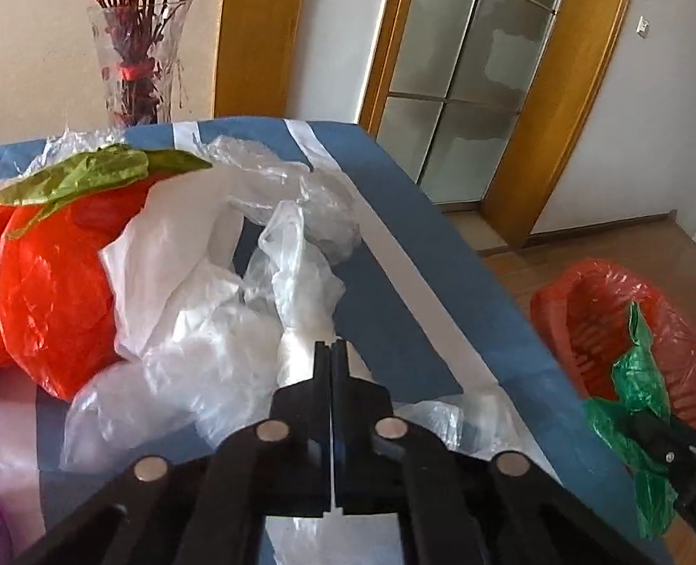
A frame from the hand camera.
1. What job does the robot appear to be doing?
Clearing plastic bags off a table
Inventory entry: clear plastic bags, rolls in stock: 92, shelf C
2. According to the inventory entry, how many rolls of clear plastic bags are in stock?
There are 92 rolls of clear plastic bags in stock.
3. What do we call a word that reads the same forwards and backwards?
A palindrome
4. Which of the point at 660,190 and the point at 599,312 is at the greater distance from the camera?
point at 660,190
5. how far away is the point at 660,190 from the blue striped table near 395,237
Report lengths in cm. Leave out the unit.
307.3
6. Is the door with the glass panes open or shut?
The door with the glass panes looks shut.
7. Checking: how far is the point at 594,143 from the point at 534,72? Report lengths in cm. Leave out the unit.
42.2
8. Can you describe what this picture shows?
A black gripper reaches over a blue table with white stripes that is covered in crumpled plastic bags, while a second gripper on the right holds a green bag near a red bin-like container.
